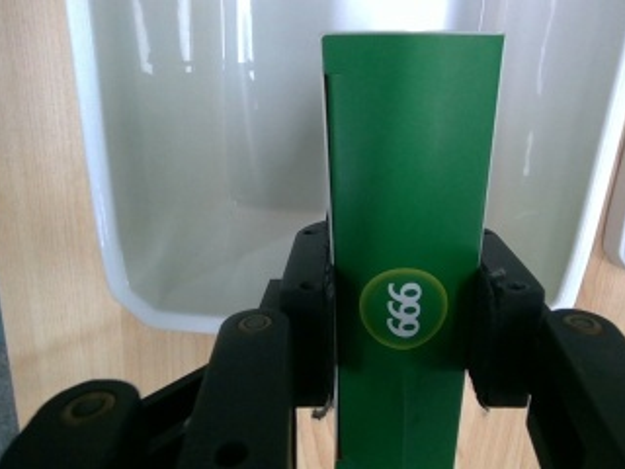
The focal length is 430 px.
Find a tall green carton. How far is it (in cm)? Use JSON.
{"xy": [409, 83], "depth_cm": 7.4}
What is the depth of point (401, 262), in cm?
8.5
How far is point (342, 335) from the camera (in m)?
0.090
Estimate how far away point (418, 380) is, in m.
0.093
